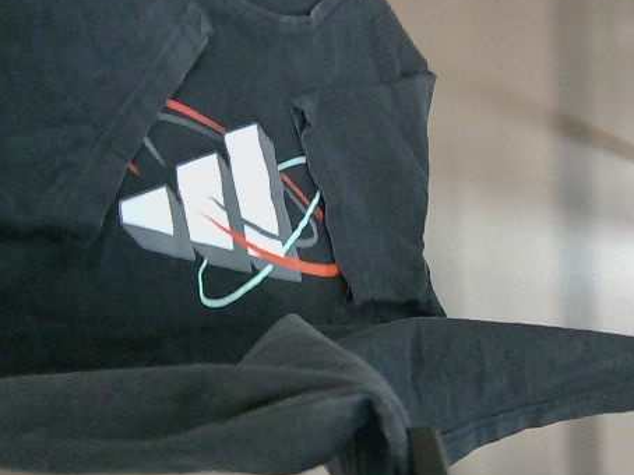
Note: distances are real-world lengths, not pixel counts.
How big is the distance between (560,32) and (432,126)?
0.391 metres

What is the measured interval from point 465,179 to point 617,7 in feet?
2.289

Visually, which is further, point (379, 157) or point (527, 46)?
point (527, 46)

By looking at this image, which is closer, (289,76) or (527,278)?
(289,76)

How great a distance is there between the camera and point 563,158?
2.807 feet

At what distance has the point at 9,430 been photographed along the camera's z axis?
0.480 feet

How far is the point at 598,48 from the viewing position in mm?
1025

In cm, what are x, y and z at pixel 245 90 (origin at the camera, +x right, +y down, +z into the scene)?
(-5.1, -10.5, 46.4)

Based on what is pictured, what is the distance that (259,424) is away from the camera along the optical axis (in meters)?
0.137

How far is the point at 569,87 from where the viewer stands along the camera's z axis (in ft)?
2.962

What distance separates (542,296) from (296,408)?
2.261 feet

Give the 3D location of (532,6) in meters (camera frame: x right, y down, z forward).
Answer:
(0.285, -0.306, 0.844)

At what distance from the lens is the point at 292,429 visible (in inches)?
5.35

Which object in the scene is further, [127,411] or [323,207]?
[323,207]

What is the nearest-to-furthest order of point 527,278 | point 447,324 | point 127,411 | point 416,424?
point 127,411
point 416,424
point 447,324
point 527,278

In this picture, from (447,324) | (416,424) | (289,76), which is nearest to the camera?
(416,424)

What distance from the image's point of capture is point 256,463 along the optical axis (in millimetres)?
137

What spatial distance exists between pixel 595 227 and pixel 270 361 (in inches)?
33.58

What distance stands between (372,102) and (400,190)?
8.1 cm

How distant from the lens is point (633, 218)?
1032mm

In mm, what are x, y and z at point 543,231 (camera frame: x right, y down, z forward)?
(280, -8, 790)

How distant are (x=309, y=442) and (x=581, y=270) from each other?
2.638ft

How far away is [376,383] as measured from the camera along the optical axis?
141 millimetres
